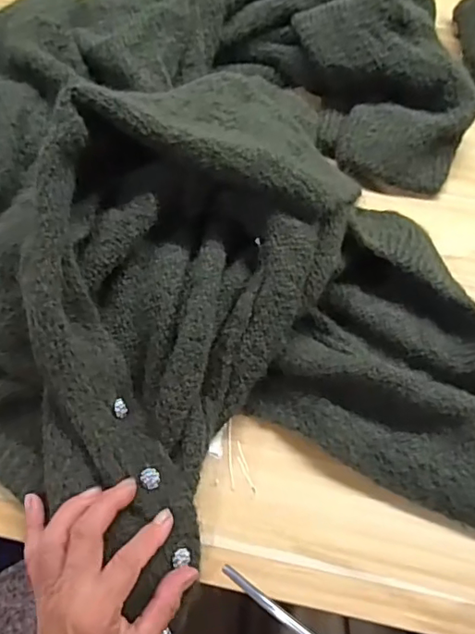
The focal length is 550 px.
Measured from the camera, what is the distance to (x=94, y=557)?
0.336 m

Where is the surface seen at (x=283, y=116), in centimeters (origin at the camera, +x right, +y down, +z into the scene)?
(3.8, -16.8, 48.7)

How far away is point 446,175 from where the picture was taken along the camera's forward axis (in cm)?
58.2

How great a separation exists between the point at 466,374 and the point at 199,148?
27.6 centimetres

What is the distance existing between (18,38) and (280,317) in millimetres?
375

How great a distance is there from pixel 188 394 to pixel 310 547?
0.146 metres

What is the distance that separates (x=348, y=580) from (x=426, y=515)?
0.255 feet

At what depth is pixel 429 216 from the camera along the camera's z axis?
0.569 m

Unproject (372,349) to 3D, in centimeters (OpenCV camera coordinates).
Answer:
(11.6, 3.0, 47.9)

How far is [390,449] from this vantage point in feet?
1.365

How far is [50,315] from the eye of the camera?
14.67 inches

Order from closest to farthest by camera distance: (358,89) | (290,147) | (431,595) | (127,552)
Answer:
(127,552)
(431,595)
(290,147)
(358,89)

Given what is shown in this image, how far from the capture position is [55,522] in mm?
347

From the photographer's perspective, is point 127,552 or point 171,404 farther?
point 171,404

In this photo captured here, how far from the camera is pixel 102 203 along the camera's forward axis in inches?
16.82

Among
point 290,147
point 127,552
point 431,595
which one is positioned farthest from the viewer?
point 290,147

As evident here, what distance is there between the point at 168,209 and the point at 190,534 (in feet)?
0.801

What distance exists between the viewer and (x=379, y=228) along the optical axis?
0.501 meters

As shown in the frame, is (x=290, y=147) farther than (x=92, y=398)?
Yes

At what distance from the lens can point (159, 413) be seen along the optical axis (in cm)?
38.8

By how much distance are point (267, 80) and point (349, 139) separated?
0.120 metres

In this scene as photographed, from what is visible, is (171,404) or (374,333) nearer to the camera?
(171,404)

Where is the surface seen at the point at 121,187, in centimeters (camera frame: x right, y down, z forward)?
(-9.0, -9.7, 42.4)
